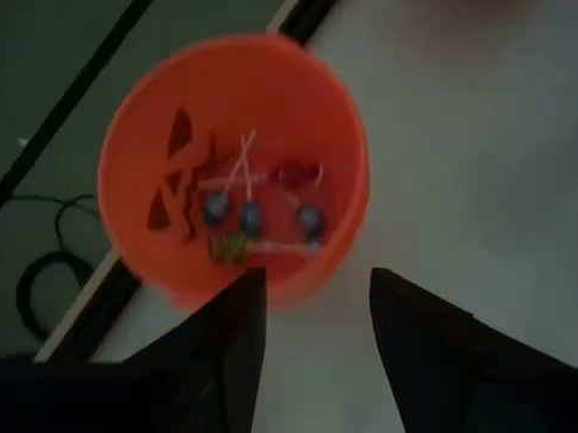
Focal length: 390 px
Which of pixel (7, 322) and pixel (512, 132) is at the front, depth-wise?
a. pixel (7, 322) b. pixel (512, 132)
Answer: b. pixel (512, 132)
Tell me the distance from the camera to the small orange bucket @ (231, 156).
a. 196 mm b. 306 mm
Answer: b. 306 mm
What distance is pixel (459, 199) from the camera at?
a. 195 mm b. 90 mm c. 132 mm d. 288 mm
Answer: d. 288 mm
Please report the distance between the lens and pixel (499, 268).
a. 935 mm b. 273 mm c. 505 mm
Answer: b. 273 mm
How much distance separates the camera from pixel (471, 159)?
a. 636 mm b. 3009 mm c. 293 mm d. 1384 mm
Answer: c. 293 mm
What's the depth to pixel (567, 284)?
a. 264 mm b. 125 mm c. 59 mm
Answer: a. 264 mm
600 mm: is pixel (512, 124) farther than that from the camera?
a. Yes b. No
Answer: b. No
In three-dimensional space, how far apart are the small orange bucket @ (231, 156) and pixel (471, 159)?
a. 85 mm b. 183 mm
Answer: b. 183 mm
